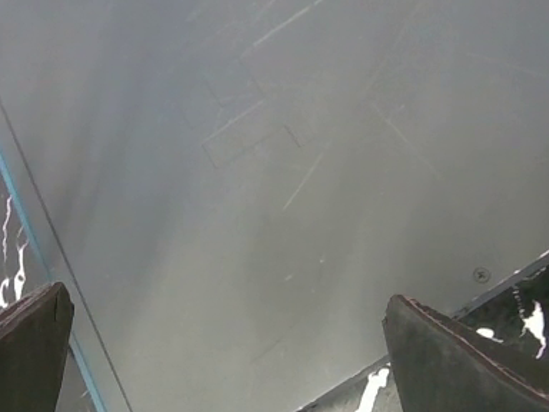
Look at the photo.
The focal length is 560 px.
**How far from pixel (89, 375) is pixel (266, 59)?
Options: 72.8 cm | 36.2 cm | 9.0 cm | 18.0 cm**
18.0 cm

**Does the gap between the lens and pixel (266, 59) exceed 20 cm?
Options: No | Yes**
Yes

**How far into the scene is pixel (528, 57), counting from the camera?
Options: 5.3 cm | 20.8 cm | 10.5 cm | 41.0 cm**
20.8 cm

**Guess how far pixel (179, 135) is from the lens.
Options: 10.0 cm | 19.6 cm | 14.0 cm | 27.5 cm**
27.5 cm

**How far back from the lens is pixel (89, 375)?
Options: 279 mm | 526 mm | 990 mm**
279 mm

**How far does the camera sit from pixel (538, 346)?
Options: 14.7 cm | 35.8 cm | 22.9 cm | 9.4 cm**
22.9 cm

